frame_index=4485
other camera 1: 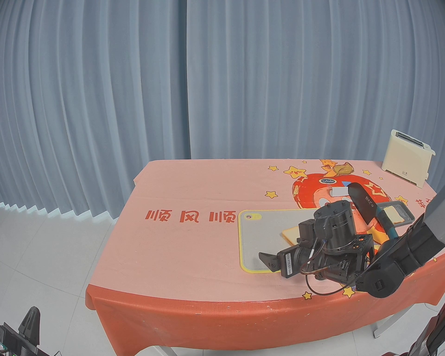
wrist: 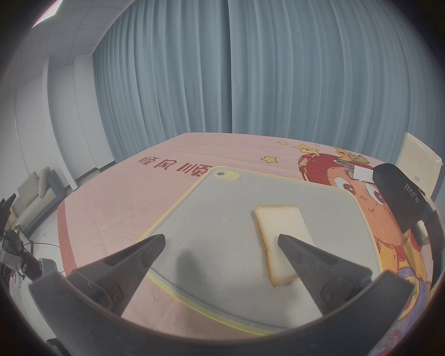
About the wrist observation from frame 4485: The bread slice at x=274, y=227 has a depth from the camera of 11cm.
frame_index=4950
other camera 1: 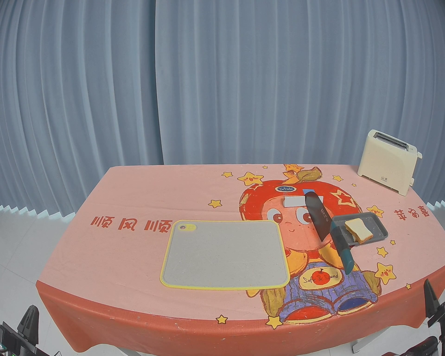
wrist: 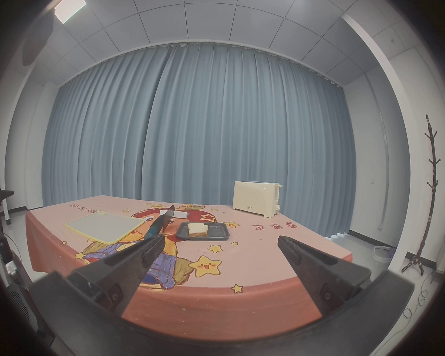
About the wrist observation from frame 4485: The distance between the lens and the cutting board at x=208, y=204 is 15cm.
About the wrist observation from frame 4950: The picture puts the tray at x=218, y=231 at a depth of 37cm.
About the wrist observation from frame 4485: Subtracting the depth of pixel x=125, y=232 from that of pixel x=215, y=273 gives -3cm.
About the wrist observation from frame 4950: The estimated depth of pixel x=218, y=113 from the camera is 120cm.
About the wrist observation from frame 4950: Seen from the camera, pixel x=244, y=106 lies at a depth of 122cm.
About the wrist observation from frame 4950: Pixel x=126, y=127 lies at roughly 111cm from the camera.
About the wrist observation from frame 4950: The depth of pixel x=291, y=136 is 128cm.
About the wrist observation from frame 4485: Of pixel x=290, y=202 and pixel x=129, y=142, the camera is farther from pixel x=129, y=142.
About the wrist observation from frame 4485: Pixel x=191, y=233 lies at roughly 11cm from the camera.
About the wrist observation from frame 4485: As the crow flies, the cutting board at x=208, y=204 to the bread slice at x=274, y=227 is 8cm.
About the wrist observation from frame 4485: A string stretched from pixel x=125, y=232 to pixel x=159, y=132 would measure 152cm.
